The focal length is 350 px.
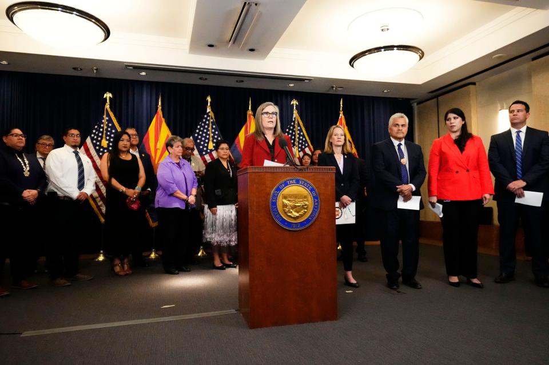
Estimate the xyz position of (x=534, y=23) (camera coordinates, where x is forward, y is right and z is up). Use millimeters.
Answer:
(4504, 3335, 2039)

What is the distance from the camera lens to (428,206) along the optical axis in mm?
7551

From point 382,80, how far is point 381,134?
1.45 m

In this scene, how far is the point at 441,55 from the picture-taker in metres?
6.09

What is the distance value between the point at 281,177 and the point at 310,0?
325 centimetres

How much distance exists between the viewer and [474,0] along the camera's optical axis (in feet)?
14.5

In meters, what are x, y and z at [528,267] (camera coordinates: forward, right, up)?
(4.13, 2.98, -1.00)

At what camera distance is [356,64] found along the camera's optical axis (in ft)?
17.5

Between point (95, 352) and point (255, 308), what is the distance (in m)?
0.89

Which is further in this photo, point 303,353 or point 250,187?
point 250,187

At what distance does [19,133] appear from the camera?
11.2 ft

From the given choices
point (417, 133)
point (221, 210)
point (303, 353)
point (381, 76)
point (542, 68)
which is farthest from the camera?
point (417, 133)

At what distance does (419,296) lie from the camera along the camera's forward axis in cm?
291

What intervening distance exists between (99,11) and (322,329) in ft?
15.8

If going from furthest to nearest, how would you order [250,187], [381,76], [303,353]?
1. [381,76]
2. [250,187]
3. [303,353]

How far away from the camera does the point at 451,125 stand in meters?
3.35

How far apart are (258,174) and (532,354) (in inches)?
67.7

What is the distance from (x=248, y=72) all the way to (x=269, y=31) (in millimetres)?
1139

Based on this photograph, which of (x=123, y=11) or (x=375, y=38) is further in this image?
(x=375, y=38)

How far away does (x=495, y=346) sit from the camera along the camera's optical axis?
188 centimetres

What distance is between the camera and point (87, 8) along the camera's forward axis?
182 inches

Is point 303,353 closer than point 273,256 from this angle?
Yes

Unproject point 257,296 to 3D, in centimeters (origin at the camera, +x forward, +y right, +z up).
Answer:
(215, -11, -70)
